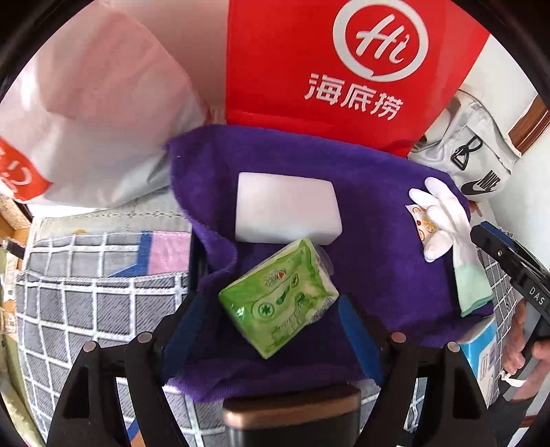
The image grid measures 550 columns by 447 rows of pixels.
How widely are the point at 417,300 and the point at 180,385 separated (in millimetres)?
221

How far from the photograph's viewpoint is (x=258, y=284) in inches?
5.13

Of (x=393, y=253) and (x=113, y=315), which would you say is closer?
(x=113, y=315)

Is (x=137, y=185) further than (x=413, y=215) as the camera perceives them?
No

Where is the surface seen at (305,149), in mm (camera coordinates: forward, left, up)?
(187, -32, 85)

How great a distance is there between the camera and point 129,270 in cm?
14.7

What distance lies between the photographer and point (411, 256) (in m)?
0.194

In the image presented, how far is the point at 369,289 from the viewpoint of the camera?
0.172 m

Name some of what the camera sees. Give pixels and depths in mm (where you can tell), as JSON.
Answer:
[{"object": "green plastic-wrapped tissue pack", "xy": [278, 299], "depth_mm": 126}, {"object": "white rectangular foam block", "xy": [287, 208], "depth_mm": 154}, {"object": "purple plush towel", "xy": [378, 240], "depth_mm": 193}, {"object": "translucent white plastic bag", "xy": [96, 120]}, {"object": "grey checked bedcover", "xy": [86, 292]}]

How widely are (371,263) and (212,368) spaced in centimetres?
15.9

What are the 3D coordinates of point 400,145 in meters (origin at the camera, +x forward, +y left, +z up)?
(0.197, -0.152, 0.110)

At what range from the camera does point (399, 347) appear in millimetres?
62

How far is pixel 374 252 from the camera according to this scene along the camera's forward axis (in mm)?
187

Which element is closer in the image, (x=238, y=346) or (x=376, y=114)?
(x=238, y=346)

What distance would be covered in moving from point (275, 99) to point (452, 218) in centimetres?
22.5

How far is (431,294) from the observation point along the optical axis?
181 millimetres

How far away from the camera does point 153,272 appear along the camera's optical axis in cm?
15.1
